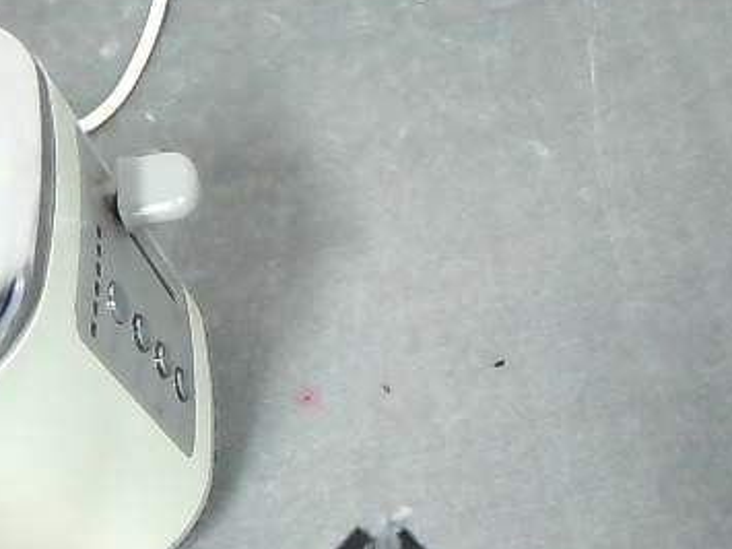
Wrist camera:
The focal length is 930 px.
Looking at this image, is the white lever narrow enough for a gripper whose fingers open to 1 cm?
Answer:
No
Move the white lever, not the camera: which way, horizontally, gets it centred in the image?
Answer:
right
